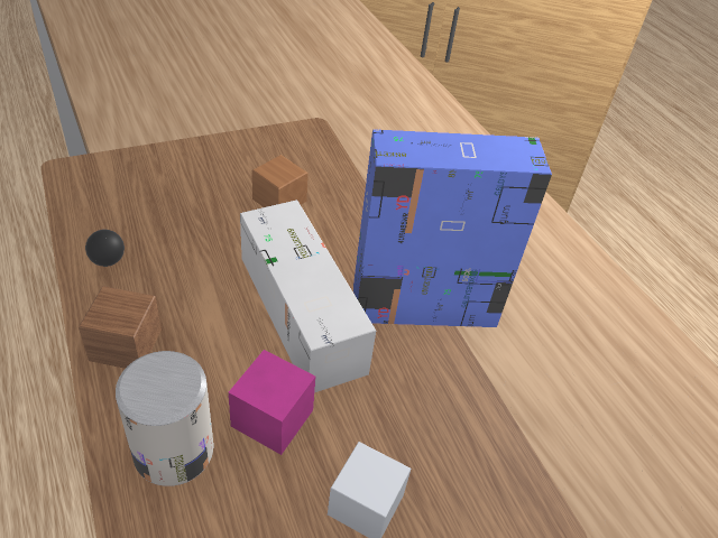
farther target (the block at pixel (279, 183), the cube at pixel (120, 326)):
the block
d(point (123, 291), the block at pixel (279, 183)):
24.6 cm
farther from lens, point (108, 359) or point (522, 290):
point (522, 290)
